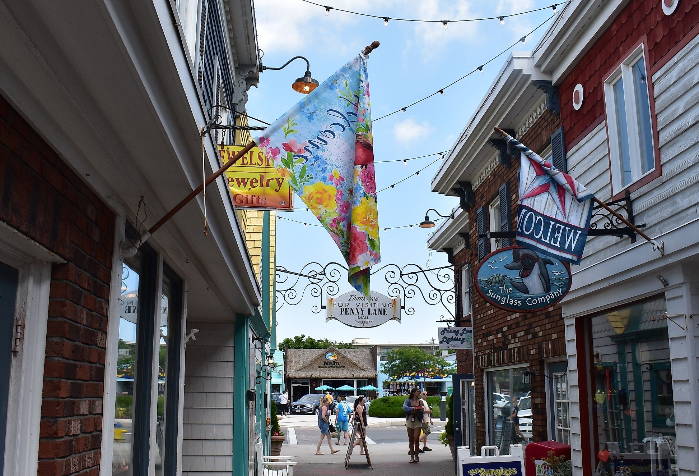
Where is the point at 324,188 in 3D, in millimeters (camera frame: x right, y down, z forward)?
(-135, -264, 3836)

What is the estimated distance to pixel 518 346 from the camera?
10943 millimetres

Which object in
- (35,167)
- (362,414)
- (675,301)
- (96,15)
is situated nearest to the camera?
(96,15)

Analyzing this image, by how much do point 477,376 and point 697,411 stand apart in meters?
8.23

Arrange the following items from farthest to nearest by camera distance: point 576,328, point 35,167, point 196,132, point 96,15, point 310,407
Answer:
point 310,407 → point 576,328 → point 196,132 → point 35,167 → point 96,15

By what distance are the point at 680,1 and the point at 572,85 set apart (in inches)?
97.3

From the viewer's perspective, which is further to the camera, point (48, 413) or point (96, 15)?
point (48, 413)

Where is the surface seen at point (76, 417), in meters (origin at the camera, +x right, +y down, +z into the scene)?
(-1.18, 0.78, 3.07)

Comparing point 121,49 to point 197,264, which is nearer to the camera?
point 121,49

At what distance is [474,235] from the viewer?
1369cm

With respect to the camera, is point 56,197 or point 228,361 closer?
point 56,197

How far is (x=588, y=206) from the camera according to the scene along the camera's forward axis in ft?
19.9

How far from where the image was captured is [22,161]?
2.53 metres

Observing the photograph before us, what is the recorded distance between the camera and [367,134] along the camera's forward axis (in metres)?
4.03

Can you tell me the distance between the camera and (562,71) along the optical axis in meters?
8.61

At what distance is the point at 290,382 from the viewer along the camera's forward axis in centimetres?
5634

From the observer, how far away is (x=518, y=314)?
11039 millimetres

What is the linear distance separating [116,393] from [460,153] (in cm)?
975

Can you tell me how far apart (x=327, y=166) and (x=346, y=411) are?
18510 millimetres

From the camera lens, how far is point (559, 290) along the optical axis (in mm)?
7311

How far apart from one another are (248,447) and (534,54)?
20.9ft

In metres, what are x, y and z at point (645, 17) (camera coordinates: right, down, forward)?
(2.77, -2.06, 6.67)

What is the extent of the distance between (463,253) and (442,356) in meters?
49.6
